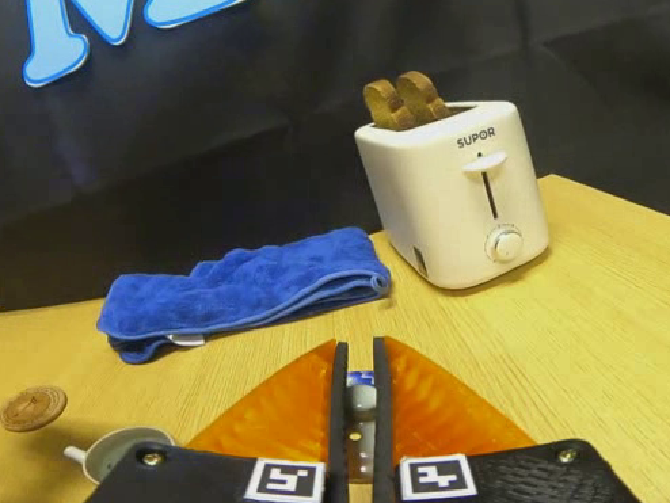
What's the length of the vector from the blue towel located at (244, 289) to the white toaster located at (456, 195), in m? 0.244
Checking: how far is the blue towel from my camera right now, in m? 0.445
